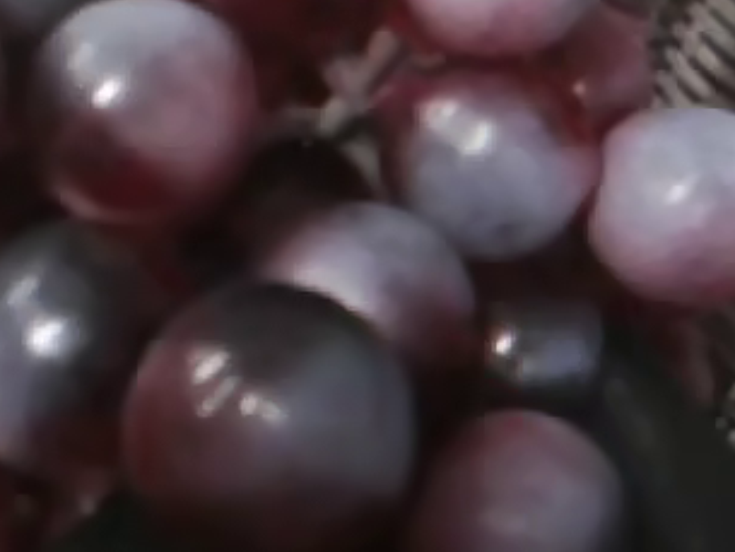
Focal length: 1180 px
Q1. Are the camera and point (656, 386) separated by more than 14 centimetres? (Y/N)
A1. N

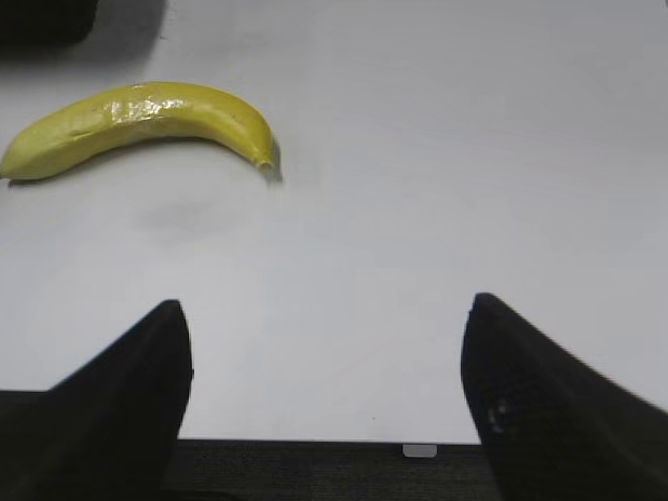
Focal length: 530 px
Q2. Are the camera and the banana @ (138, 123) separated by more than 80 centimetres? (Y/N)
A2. N

